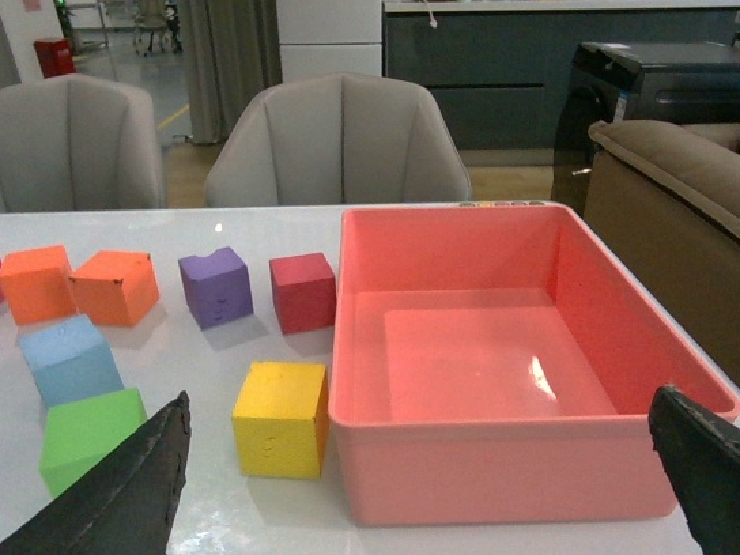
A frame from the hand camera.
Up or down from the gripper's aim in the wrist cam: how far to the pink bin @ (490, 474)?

down 20.0 centimetres

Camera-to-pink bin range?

33.5 centimetres

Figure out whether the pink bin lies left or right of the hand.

right

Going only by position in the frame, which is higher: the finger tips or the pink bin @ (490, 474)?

the finger tips

